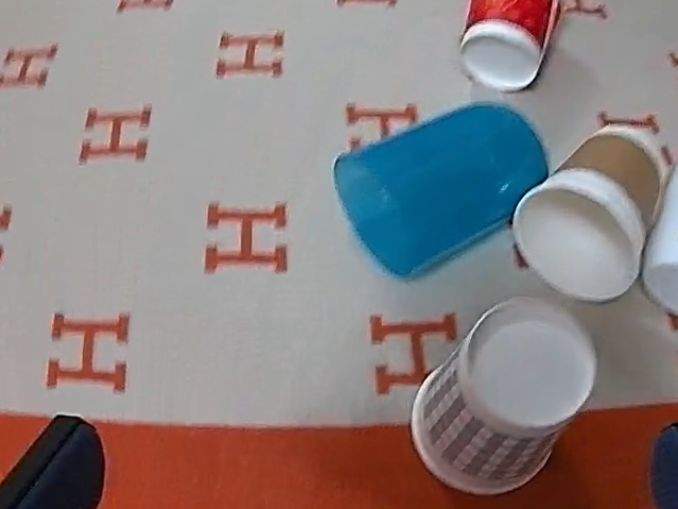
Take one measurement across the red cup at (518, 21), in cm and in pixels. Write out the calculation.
Actual size ≈ 5.9 cm
Endpoints: (466, 11), (555, 29)
Apparent size = √((555 − 466)² + (29 − 11)²) = 91 px
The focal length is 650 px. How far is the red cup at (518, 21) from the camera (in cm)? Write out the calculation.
Distance from the camera = focal length × actual size / apparent size = 650 × 5.9 / 91 = 42.1 cm
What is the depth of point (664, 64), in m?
0.458
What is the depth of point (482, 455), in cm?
25.8
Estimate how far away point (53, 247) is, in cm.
34.6
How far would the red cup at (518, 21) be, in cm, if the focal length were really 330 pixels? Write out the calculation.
Distance from the camera = focal length × actual size / apparent size = 330 × 5.9 / 91 = 21.4 cm
